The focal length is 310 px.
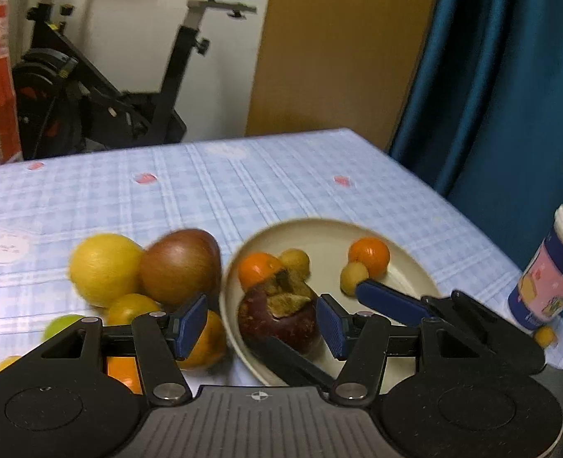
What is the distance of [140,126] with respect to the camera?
90.8 cm

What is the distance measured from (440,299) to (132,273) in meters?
0.196

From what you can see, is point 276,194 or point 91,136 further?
point 91,136

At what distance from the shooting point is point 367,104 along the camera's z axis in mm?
581

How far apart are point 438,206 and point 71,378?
1.567ft

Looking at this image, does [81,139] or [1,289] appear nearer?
[1,289]

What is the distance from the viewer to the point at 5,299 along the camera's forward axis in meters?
0.171

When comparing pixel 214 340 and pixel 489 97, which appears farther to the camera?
pixel 489 97

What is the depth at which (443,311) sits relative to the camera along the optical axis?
0.154 m

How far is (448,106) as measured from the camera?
0.528 meters

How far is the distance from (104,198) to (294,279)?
0.237 m

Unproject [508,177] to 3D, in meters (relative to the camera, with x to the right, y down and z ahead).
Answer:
(0.375, -0.081, 0.399)

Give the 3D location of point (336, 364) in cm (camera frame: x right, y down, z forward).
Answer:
(4.1, 9.7, 20.5)

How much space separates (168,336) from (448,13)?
0.669 metres

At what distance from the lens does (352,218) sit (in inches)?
13.94

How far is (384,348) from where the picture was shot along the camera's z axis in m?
0.079

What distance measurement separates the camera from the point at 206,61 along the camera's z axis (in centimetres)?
104.2
